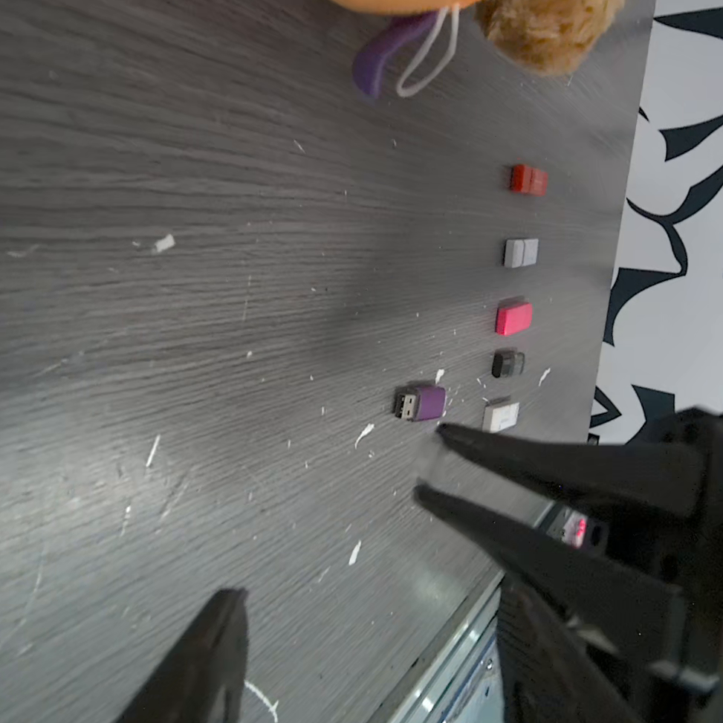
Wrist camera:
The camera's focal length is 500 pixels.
Give me the fingertip distance to the purple usb drive at <420, 405>. Give it in metres. Just the number.
0.177
